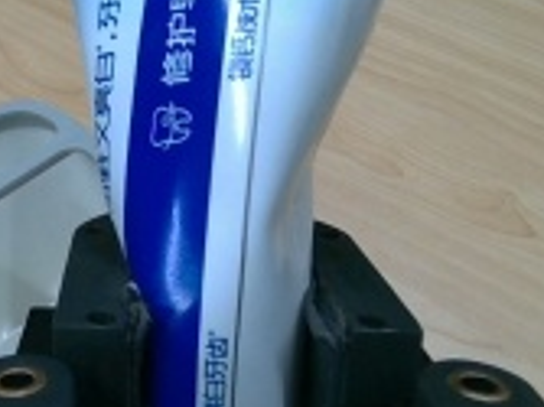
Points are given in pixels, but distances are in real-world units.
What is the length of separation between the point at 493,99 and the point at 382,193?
0.294ft

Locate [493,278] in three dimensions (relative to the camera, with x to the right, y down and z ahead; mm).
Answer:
(97, 34, 336)

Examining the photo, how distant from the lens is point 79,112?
415 mm

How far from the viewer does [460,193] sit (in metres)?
0.368

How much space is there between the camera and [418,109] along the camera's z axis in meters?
0.406

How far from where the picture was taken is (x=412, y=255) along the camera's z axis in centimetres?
34.5

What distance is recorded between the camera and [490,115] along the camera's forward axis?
40.1 cm

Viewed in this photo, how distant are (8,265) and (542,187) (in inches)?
10.30

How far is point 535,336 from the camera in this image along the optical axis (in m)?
0.317

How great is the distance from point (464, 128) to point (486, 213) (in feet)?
0.185

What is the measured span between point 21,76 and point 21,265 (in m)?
0.250

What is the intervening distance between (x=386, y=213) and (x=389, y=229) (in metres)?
0.010

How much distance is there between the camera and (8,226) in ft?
0.753

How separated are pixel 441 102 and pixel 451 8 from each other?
0.083 m

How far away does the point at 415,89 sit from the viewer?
41.6 cm

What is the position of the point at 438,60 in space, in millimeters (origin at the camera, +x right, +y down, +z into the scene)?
(92, -81, 430)

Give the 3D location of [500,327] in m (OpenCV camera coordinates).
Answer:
(0.095, 0.053, 0.320)

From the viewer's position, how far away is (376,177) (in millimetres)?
376
